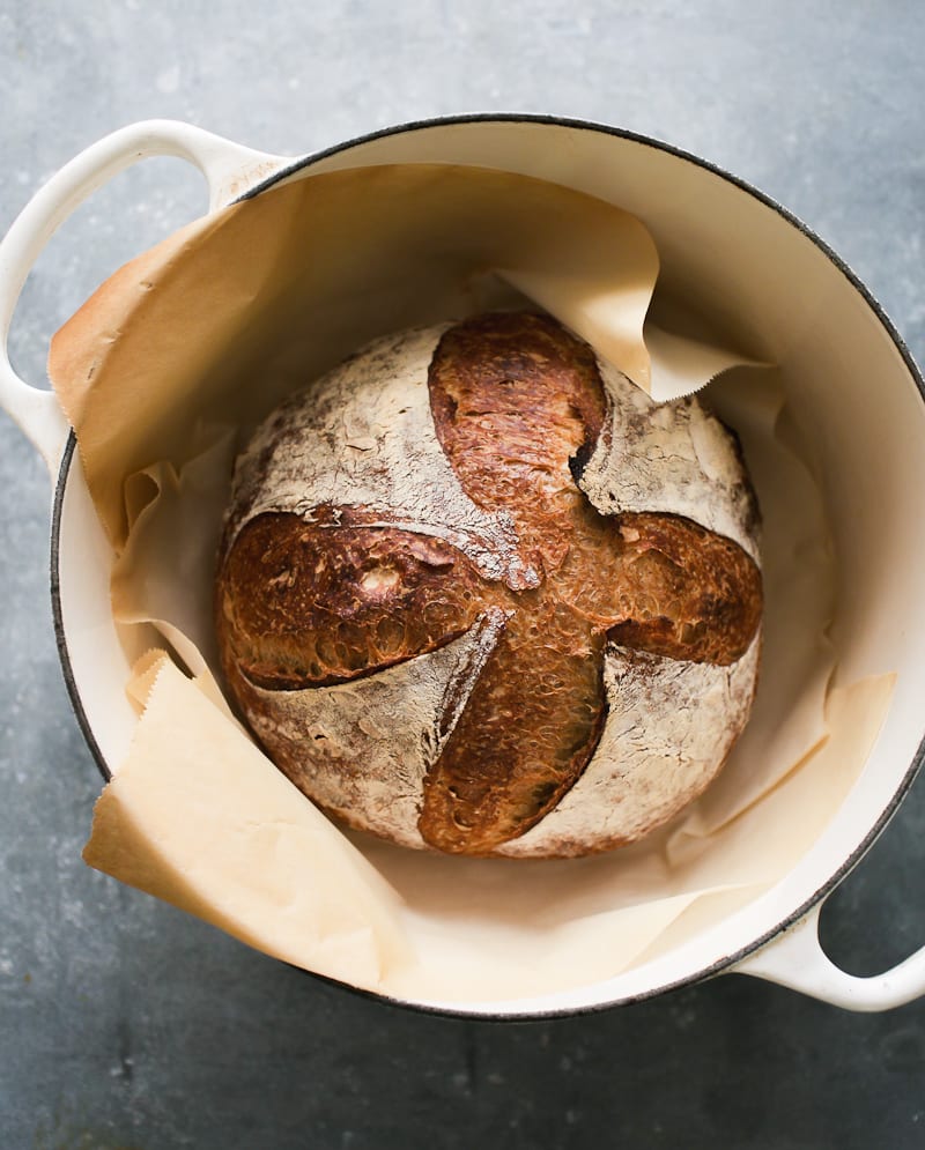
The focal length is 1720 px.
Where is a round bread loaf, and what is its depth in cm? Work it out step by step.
Location: (493, 594)
Edges: (238, 460), (742, 724)
Apparent size = √((742 − 238)² + (724 − 460)²) = 569 px
True size ≈ 18.7 cm
Distance = focal length × true size ÷ apparent size = 1720 × 18.7 ÷ 569 = 56.5 cm
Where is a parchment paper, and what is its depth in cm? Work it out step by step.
Location: (165, 529)
Edges: (241, 206), (593, 980)
Apparent size = √((593 − 241)² + (980 − 206)²) = 850 px
True size ≈ 28.7 cm
Distance = focal length × true size ÷ apparent size = 1720 × 28.7 ÷ 850 = 58.1 cm
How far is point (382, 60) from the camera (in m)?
0.642
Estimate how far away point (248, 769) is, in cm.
54.0
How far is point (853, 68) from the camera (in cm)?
65.3
